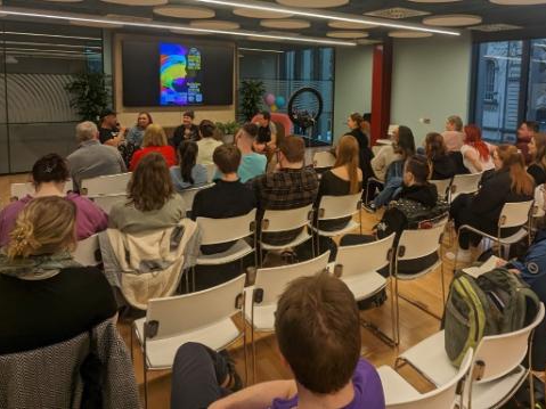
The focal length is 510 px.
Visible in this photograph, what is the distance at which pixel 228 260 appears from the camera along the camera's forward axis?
3.78m

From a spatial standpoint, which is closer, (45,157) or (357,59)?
(45,157)

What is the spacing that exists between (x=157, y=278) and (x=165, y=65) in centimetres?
895

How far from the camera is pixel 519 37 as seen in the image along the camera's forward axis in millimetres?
8458

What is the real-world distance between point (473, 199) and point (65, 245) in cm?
375

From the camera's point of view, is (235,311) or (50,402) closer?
(50,402)

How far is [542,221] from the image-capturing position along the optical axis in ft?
8.84

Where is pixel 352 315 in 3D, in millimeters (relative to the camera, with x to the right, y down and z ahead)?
(203, 279, 1287)

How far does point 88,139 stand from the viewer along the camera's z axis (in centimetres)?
530

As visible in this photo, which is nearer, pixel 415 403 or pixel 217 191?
pixel 415 403

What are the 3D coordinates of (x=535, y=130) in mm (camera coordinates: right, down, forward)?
(3869, -1095, 7297)

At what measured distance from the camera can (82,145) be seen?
5.32 m

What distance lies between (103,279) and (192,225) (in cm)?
141

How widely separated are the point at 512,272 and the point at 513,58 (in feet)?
25.9

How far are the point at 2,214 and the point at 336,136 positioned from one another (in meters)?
11.0

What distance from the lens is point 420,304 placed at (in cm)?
412

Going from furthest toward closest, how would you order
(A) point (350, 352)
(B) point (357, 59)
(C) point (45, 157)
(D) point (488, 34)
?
(B) point (357, 59) > (D) point (488, 34) > (C) point (45, 157) > (A) point (350, 352)

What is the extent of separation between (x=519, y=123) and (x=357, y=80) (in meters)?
4.71

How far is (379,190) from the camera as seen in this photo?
6.63 metres

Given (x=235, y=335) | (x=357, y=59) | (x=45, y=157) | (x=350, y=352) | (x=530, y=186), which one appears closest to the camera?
(x=350, y=352)

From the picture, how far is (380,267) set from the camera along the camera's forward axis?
3246mm

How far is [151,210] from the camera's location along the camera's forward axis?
332 centimetres

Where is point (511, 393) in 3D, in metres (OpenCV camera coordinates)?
(1.02, 0.81, 2.12)
